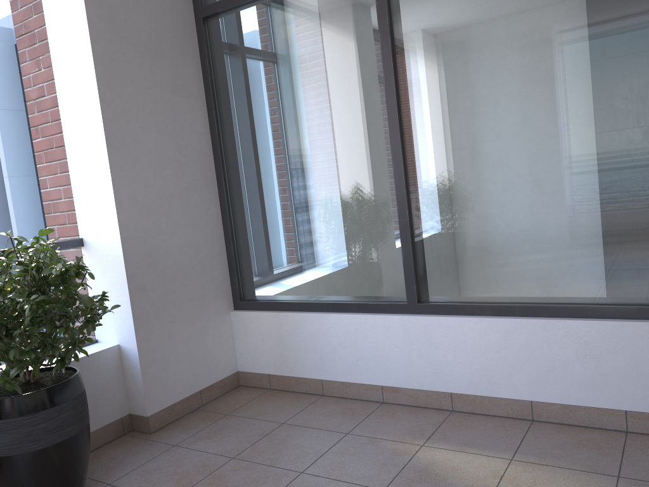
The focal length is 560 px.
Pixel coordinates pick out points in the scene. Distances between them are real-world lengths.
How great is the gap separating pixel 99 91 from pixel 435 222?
6.10 feet

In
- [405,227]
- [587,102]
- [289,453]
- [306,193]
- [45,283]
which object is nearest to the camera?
[45,283]

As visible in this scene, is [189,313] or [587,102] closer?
[587,102]

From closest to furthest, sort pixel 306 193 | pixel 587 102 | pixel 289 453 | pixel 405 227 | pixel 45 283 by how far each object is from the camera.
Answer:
pixel 45 283
pixel 587 102
pixel 289 453
pixel 405 227
pixel 306 193

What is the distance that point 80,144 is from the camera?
3.04 metres

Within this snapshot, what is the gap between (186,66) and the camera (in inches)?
135

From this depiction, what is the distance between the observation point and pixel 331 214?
321 centimetres

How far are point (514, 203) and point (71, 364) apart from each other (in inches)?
92.1

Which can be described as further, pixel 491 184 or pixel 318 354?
pixel 318 354

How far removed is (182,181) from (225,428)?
1442 millimetres

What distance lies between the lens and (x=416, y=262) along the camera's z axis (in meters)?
2.97

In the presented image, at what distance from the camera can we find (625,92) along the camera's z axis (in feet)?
7.72

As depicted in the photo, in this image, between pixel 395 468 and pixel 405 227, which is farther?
pixel 405 227

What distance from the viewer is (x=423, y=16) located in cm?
276

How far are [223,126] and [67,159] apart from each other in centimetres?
93

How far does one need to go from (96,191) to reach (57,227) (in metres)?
0.44

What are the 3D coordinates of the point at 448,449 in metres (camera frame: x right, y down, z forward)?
(0.55, 0.92, 2.51)

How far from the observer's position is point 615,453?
231cm

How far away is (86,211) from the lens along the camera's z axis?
309 centimetres

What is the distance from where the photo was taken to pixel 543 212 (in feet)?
8.51

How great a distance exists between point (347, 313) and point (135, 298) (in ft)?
3.83

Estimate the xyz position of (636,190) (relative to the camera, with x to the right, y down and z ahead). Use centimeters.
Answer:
(132, -22, 238)

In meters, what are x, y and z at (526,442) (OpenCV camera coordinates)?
(0.90, 0.88, 2.50)
